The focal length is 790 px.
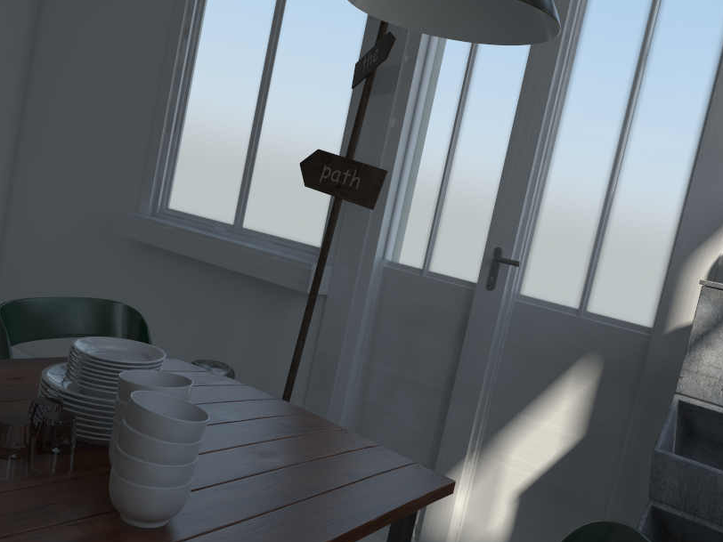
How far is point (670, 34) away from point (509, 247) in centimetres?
97

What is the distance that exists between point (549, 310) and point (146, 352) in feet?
5.85

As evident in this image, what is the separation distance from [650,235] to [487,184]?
70 centimetres

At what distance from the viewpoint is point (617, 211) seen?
2.98 meters

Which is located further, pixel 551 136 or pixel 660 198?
pixel 551 136

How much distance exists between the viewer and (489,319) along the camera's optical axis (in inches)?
125

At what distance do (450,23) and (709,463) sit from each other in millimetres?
1591

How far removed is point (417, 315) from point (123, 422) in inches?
87.3

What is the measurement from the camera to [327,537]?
4.74 ft

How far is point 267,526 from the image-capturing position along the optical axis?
144 cm

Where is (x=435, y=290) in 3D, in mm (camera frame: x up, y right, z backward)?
(-85, 319, -3400)

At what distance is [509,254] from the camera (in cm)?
314

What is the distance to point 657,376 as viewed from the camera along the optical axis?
2.78 meters

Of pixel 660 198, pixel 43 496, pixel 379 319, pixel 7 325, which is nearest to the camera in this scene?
pixel 43 496

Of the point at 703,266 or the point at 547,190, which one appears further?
the point at 547,190

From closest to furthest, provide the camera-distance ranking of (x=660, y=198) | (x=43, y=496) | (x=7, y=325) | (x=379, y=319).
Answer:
(x=43, y=496) → (x=7, y=325) → (x=660, y=198) → (x=379, y=319)

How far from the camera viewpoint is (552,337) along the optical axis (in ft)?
10.1

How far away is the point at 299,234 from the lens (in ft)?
12.8

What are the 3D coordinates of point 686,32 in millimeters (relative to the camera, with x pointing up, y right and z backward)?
(856, 1168, -2870)

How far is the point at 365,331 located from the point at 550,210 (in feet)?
3.31

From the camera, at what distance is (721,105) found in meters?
2.71

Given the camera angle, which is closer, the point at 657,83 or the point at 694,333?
the point at 694,333

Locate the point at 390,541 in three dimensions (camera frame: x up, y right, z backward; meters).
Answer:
(-0.69, 0.07, -2.00)
